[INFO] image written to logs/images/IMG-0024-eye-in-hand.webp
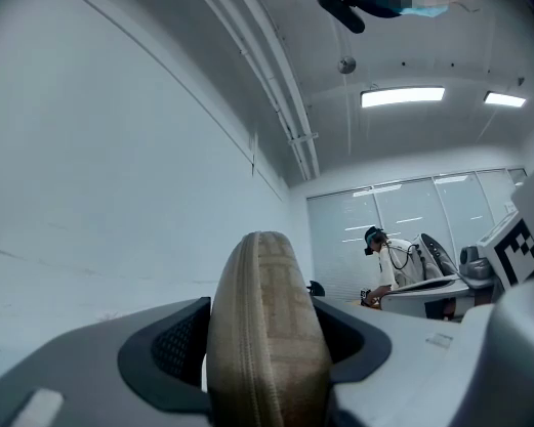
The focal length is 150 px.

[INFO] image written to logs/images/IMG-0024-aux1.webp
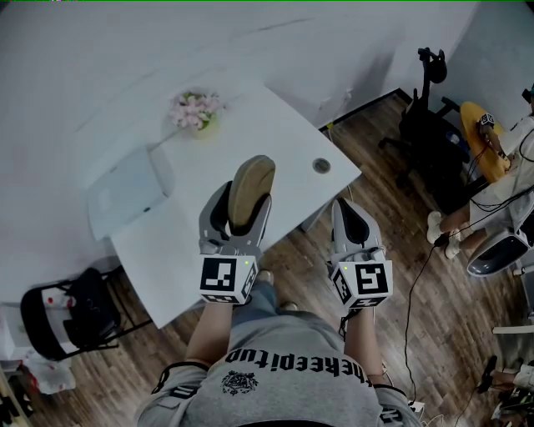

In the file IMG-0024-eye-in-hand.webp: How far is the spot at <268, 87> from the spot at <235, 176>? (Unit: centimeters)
~94 centimeters

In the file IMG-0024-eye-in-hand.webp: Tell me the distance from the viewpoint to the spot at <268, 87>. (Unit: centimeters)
~124 centimeters

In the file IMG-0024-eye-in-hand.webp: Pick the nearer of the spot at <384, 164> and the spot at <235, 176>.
The spot at <235, 176>

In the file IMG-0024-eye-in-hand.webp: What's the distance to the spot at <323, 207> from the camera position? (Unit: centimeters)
~233 centimeters

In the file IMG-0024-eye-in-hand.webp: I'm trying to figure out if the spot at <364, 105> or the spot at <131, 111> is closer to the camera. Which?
The spot at <131, 111>

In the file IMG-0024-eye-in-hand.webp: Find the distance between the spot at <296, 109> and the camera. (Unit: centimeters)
~146 centimeters

